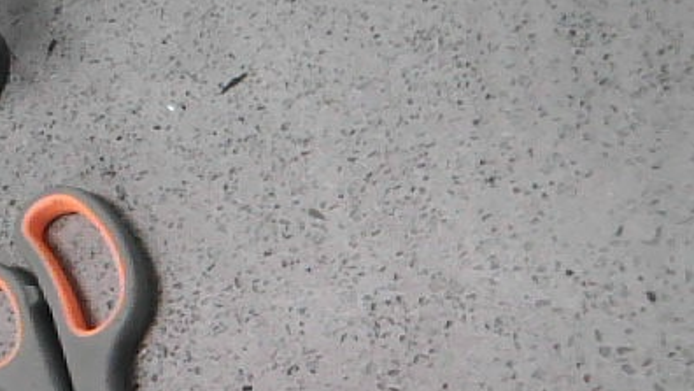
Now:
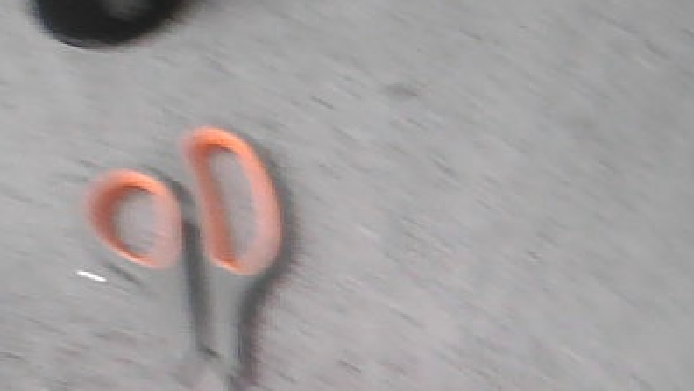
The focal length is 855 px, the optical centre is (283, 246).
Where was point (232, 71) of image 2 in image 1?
[58, 135]
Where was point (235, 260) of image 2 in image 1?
[98, 323]
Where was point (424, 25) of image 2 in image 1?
[238, 11]
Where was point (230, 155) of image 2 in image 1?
[73, 217]
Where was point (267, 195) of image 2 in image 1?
[114, 240]
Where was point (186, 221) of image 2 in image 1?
[38, 303]
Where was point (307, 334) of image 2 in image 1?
[191, 371]
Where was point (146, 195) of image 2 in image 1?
out of view
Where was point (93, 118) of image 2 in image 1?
out of view
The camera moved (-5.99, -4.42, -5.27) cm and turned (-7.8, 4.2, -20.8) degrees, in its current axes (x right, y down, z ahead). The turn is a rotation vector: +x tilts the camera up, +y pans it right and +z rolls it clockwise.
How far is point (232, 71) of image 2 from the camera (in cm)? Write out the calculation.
In image 1: (58, 135)
Lens distortion: small
With the camera's turn undone = (58, 135) rotated by (7.8, -4.2, 20.8) degrees = (61, -77)
Disparity in x = 61 − 232 = -171 px
Pixels from centre = 61 − 283 = -222 px
Depth = (focal length × move right − pixels from centre × move ahead) / disparity = (855 × (-5.99) − (-222) × (-5.27)) / (-171) = (-5121.45 − 1169.94) / (-171) = -6291.39 / (-171) = 36.8 cm
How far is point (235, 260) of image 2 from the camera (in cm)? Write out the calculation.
In image 1: (98, 323)
Lens distortion: small
With the camera's turn undone = (98, 323) rotated by (7.8, -4.2, 20.8) degrees = (37, 126)
Disparity in x = 37 − 235 = -198 px
Pixels from centre = 37 − 283 = -246 px
Depth = (focal length × move right − pixels from centre × move ahead) / disparity = (855 × (-5.99) − (-246) × (-5.27)) / (-198) = (-5121.45 − 1296.42) / (-198) = -6417.87 / (-198) = 32.4 cm
